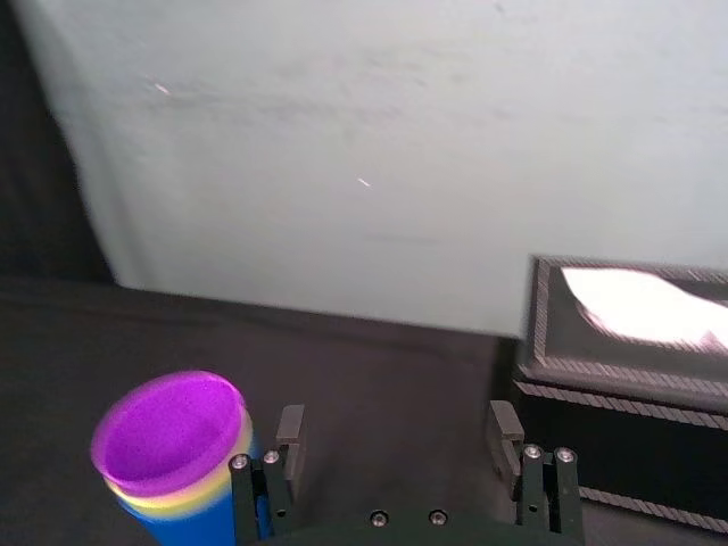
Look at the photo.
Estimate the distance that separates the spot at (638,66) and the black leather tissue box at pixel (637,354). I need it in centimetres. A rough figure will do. 39 centimetres.
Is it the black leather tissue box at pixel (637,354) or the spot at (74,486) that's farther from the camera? The spot at (74,486).
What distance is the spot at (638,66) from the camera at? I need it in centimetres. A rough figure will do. 47 centimetres.
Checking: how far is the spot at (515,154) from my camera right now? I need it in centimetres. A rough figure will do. 56 centimetres.
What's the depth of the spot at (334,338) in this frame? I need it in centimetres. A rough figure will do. 42 centimetres.
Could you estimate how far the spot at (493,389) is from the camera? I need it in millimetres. 347 millimetres.
